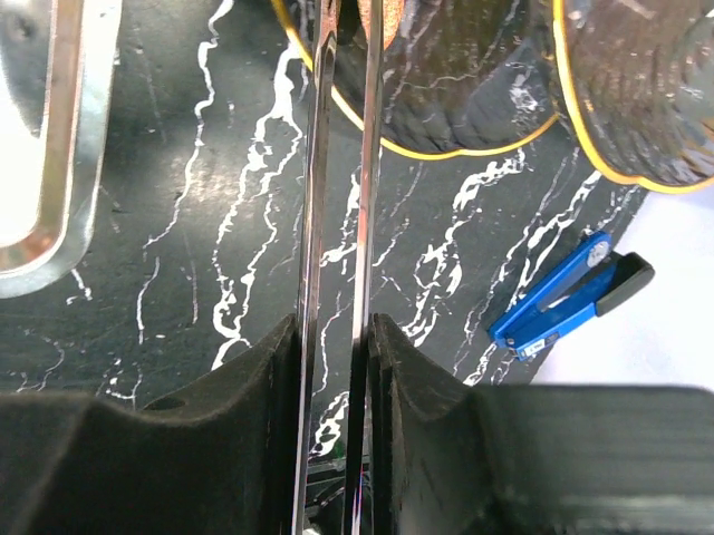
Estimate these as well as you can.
Operator: How much extra distance from the camera does point x=343, y=164 have compared with point x=156, y=127? Answer in a sentence.
Robot: Depth difference is 5.5 cm.
Operator: Out of point x=27, y=365 and point x=414, y=496, which is closer in? Answer in a sentence.
Robot: That's point x=414, y=496.
Operator: From where this photo was taken, how far away is point x=199, y=505? Tell me briefly.
Robot: 5.4 cm from the camera.
Operator: Need the closer of point x=444, y=215 and point x=691, y=250 to the camera. Answer in a sentence.
Robot: Point x=444, y=215 is nearer the lens.
